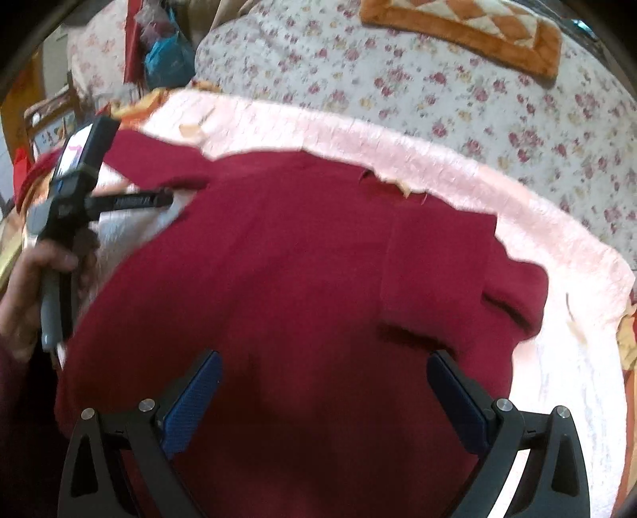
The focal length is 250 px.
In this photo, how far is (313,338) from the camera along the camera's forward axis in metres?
0.166

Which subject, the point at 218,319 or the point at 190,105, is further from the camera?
the point at 190,105

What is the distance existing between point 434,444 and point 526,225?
33.9 centimetres

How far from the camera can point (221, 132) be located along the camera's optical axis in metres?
0.386

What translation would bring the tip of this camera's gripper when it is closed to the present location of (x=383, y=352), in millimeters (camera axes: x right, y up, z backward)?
(43, -13, -34)

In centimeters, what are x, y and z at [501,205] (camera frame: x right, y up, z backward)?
(26.8, 11.4, -27.9)

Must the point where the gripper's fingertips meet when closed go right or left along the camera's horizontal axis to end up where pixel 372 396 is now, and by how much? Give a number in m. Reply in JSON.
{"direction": "right", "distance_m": 0.032}

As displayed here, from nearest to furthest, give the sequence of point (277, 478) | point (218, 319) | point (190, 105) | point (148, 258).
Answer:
point (277, 478) < point (218, 319) < point (148, 258) < point (190, 105)

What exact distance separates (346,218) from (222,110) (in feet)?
1.341

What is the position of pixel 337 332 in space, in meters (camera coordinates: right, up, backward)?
(0.012, -0.035, -0.171)

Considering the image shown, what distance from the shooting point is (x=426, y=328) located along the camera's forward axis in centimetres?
17.6

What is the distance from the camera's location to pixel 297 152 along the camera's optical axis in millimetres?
357

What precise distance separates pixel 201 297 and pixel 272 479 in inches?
5.59

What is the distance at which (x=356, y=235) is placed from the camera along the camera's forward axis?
8.68 inches

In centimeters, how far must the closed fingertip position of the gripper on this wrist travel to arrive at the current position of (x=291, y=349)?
3.7

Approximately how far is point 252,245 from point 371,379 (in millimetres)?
151

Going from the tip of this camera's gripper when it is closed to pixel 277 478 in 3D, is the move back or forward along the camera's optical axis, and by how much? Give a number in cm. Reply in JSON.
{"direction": "back", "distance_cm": 2.2}

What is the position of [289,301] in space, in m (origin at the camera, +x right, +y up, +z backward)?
(-0.023, -0.015, -0.183)

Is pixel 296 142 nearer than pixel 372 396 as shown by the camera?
No

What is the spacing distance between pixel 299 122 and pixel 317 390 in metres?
0.430

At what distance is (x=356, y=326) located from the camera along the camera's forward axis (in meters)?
0.175

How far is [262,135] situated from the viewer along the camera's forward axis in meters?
0.402

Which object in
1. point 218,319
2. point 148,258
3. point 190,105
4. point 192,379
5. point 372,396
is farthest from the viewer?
point 190,105

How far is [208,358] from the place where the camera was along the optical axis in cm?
10.1

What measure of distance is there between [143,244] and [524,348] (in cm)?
40.9

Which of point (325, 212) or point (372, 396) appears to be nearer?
point (372, 396)

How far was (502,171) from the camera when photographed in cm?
28.2
